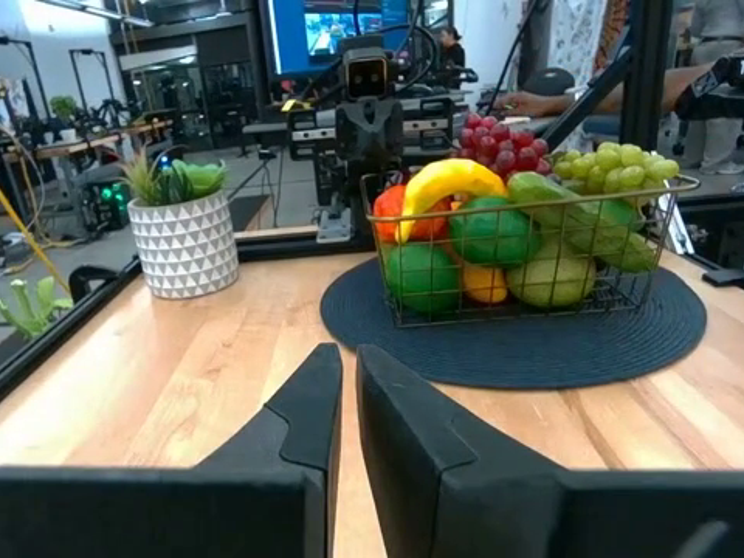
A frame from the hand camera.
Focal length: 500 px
- breadth of the green fruit seen at (420, 268): 70 mm
- the green fruit seen at (420, 268) / the basket seen at (544, 258) distance: 112 mm
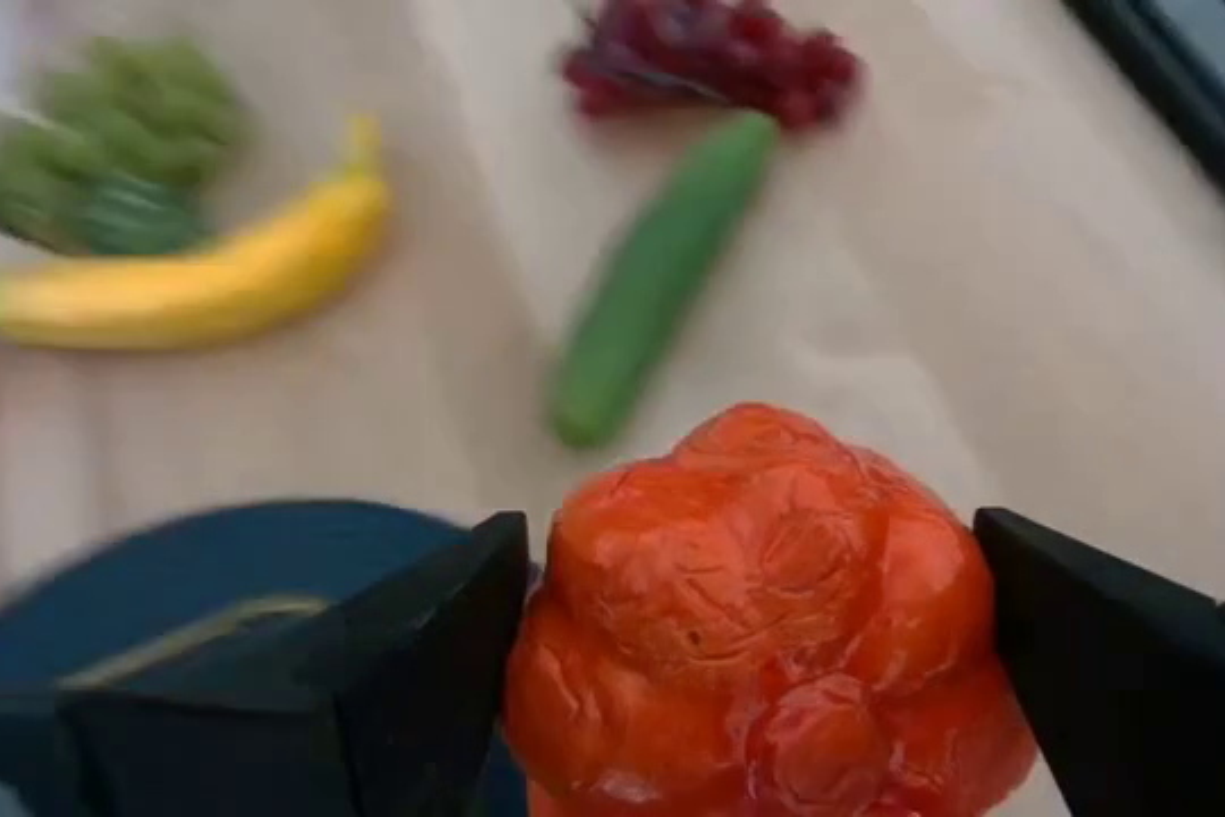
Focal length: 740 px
- breadth of the cucumber seen at (659, 262): 37 mm
- the banana seen at (196, 298) / the cucumber seen at (659, 262) distance: 191 mm
